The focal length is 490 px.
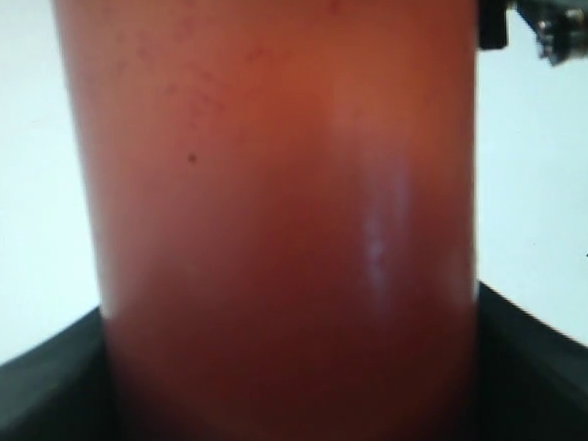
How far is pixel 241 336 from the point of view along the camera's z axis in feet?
0.24

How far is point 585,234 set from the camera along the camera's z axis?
0.35 metres

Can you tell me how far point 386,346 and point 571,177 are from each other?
369 millimetres

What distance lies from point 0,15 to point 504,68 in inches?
19.43

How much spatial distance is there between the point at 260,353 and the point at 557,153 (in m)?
0.40

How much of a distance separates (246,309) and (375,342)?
2.1cm

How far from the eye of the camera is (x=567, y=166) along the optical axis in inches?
15.38

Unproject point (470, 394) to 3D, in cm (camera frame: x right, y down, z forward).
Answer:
(3.2, 3.2, 9.3)

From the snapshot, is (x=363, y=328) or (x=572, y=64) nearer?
(x=363, y=328)

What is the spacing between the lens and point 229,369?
2.94 inches

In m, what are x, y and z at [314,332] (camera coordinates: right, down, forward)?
(0.003, 0.017, 0.075)

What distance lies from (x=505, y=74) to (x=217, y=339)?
471mm

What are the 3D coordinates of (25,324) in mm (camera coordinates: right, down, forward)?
(-152, 59, 286)

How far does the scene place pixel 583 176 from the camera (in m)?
0.39

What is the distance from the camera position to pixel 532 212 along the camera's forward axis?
1.177 feet

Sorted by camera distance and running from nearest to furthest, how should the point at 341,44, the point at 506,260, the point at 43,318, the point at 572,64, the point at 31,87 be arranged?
the point at 341,44 → the point at 43,318 → the point at 506,260 → the point at 31,87 → the point at 572,64

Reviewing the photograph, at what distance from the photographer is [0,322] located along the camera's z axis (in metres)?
0.29

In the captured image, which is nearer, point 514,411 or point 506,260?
point 514,411

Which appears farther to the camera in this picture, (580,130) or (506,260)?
(580,130)

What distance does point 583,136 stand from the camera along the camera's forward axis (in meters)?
0.41

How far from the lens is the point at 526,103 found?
43.8cm

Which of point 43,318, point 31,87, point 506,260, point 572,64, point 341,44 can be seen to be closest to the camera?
point 341,44

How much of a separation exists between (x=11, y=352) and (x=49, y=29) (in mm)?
329
